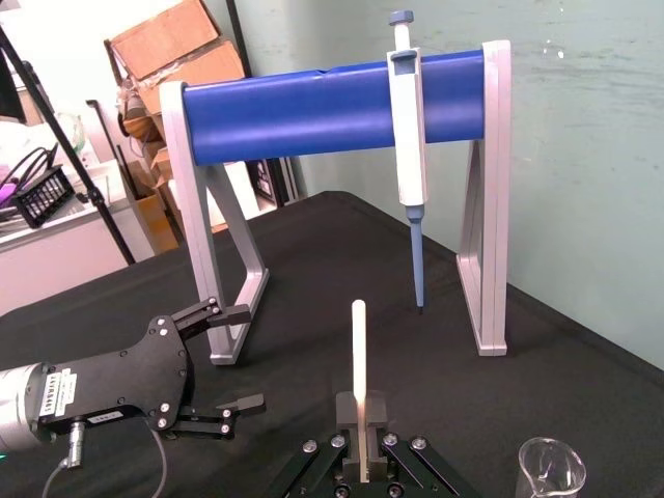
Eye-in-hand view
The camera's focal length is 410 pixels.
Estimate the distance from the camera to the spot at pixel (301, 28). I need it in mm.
1199 millimeters.
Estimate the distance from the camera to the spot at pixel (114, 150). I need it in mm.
2241 millimeters.
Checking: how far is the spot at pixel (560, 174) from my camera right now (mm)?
675 millimeters.
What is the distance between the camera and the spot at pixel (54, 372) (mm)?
290 millimeters.
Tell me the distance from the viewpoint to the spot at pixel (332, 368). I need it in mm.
421 millimeters.
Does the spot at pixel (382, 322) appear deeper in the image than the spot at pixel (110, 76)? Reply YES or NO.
NO.
